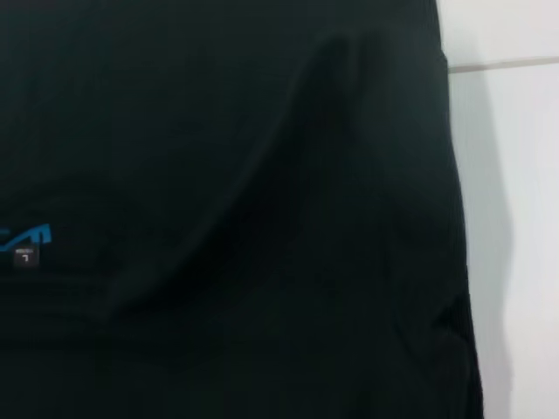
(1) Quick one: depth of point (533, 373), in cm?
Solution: Roughly 20.4 cm from the viewpoint.
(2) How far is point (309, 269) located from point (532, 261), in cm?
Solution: They're about 9.6 cm apart.
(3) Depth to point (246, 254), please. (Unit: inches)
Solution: I'd estimate 10.1 in.
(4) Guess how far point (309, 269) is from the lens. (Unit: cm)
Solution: About 24.8 cm from the camera.
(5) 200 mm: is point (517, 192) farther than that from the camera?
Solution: yep
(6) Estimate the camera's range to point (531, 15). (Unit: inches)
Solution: About 11.4 in.
